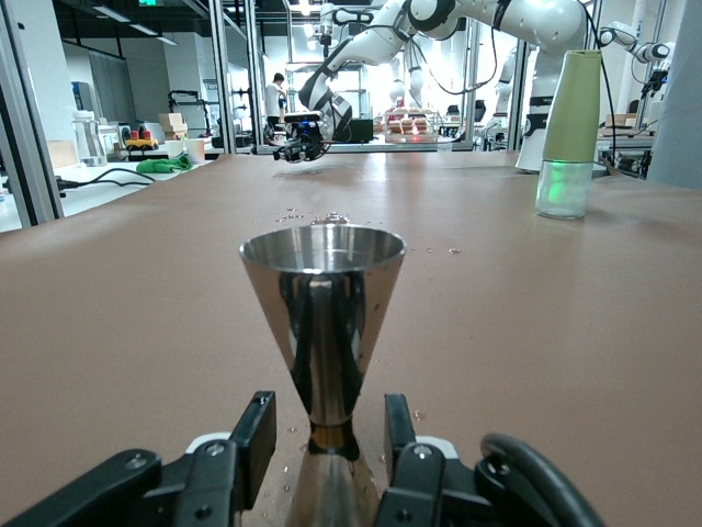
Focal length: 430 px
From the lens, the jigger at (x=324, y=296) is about 10.4 centimeters away.
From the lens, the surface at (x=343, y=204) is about 76.1 centimeters away.
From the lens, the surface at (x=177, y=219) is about 67.3 centimeters away.
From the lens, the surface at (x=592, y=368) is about 26.4 centimeters away.
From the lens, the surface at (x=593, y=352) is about 28.2 centimeters away.
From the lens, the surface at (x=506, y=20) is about 103.5 centimeters away.
